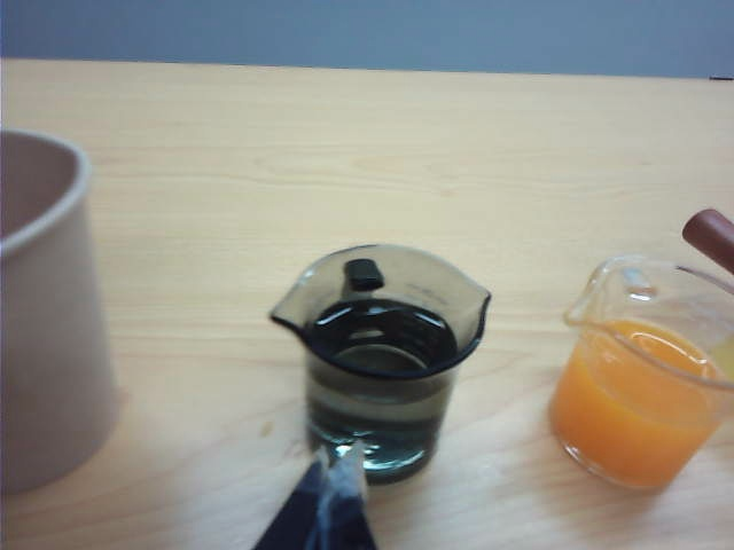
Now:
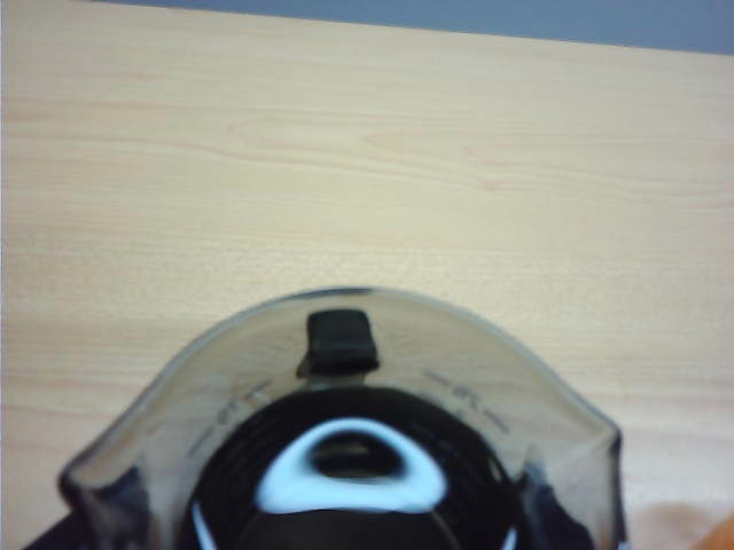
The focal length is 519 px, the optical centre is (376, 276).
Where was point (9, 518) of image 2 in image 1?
[185, 389]
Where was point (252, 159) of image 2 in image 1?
[277, 183]
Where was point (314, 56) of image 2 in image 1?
[309, 99]
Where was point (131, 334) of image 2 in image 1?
[225, 296]
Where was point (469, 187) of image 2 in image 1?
[431, 194]
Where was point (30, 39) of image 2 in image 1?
[86, 98]
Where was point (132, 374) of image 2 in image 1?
[232, 317]
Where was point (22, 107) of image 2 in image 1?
[102, 154]
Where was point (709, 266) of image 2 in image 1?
[593, 237]
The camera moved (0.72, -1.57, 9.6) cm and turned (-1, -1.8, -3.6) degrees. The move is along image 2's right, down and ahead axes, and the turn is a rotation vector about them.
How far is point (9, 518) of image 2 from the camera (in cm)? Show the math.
Match in image 1: (185, 389)
Lens distortion: small
Without the rotation = (185, 389) rotated by (1, 1.8, 3.6) degrees = (198, 367)
Parallax in x = 198 − 9 = 189 px
Pixels from centre = 198 − 376 = -178 px
Depth = (focal length × move right − pixels from centre × move ahead) / parallax = (519 × 0.72 − (-178) × 9.6) / 189 = (373.68 − (-1708.8)) / 189 = 2082.48 / 189 = 11.0 cm
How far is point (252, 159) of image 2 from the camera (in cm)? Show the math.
Match in image 1: (277, 183)
Lens distortion: small
Without the rotation = (277, 183) rotated by (1, 1.8, 3.6) degrees = (300, 169)
Parallax in x = 300 − 252 = 48 px
Pixels from centre = 300 − 376 = -76 px
Depth = (focal length × move right − pixels from centre × move ahead) / parallax = (519 × 0.72 − (-76) × 9.6) / 48 = (373.68 − (-729.6)) / 48 = 1103.28 / 48 = 23.0 cm
